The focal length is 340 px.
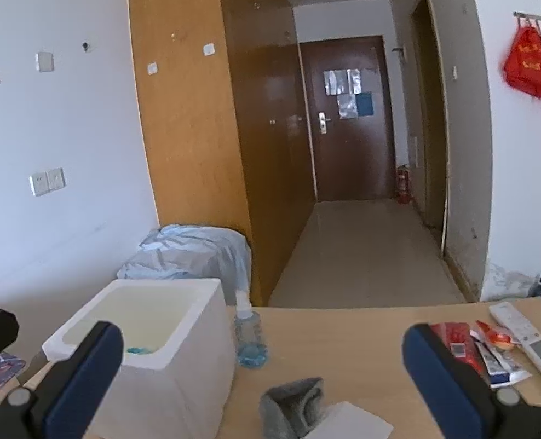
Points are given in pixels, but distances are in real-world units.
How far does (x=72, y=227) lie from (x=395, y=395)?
1.41 metres

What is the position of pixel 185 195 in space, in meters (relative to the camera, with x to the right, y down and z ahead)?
(-0.482, -0.140, 1.873)

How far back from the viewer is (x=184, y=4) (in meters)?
1.52

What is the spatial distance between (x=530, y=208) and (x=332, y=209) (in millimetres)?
2602

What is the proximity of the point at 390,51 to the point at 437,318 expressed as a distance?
3846mm

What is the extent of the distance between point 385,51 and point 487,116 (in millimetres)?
2673

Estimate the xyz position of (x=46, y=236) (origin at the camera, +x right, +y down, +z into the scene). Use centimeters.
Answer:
(-91.7, 6.5, 115.2)

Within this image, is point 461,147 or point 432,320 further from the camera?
point 461,147

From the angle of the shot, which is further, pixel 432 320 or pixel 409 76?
pixel 409 76

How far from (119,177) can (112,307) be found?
1370 millimetres

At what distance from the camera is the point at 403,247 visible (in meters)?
2.62

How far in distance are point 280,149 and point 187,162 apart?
92.9cm

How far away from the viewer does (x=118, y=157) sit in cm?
161.0

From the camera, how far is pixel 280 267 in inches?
94.59

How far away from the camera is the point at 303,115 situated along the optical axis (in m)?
3.71

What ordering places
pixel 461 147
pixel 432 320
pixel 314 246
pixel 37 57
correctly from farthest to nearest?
pixel 314 246 → pixel 461 147 → pixel 37 57 → pixel 432 320

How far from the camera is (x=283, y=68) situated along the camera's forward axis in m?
2.83

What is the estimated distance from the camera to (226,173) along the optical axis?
177.6cm

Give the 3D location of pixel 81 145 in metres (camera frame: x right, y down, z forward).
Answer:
(-0.870, -0.349, 1.352)

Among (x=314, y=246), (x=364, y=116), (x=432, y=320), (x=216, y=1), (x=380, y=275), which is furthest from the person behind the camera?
(x=364, y=116)

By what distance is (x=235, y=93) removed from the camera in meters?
1.68

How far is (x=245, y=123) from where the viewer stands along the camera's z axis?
1804 mm

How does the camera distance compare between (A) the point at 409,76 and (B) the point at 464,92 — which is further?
(A) the point at 409,76
